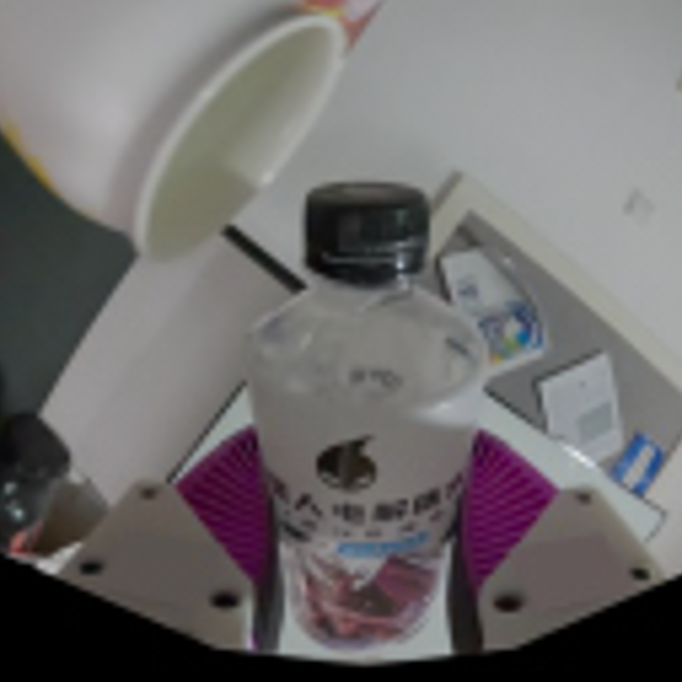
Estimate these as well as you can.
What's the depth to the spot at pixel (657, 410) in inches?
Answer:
around 43.5 inches
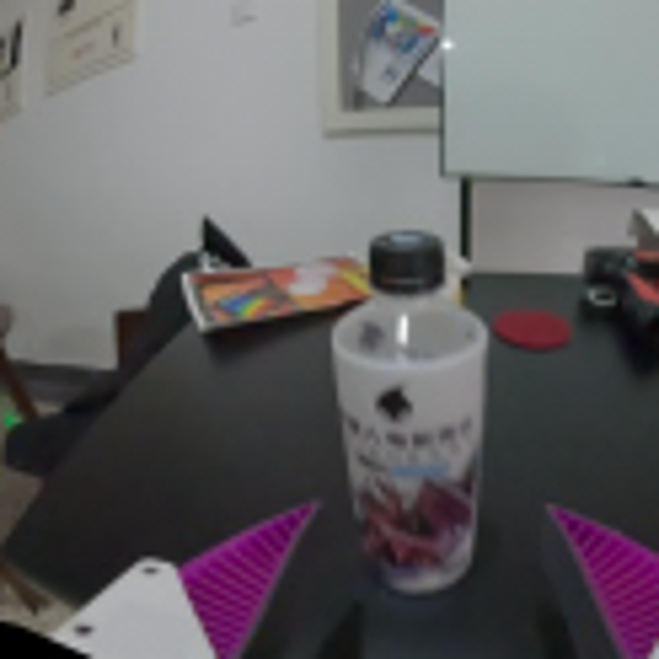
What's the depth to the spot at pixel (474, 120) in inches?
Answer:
around 33.4 inches
